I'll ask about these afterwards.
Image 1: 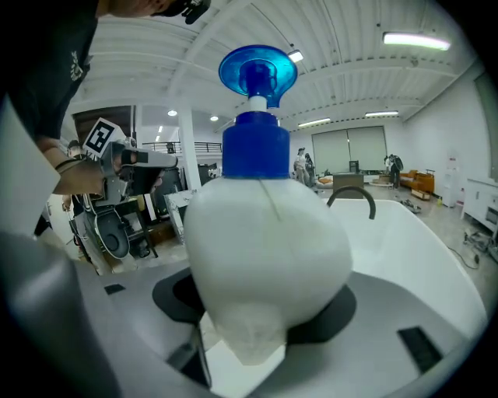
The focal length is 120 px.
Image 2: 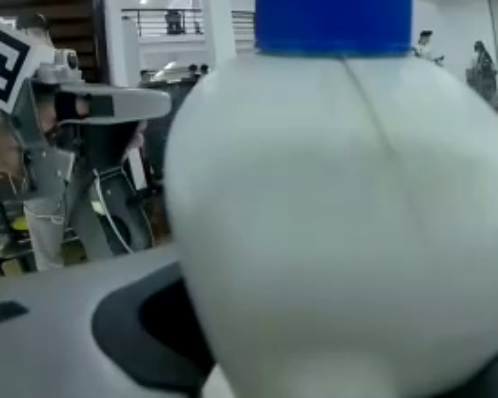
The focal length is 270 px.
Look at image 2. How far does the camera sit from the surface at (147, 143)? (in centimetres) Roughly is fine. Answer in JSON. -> {"estimate_cm": 255}
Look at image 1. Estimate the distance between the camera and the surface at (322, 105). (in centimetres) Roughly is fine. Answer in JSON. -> {"estimate_cm": 274}
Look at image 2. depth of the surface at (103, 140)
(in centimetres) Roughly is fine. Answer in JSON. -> {"estimate_cm": 27}
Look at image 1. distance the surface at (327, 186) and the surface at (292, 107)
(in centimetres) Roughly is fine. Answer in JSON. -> {"estimate_cm": 305}
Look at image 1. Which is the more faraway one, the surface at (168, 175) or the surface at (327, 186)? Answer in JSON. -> {"estimate": "surface at (327, 186)"}
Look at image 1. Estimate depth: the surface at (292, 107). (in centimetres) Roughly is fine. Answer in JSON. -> {"estimate_cm": 304}
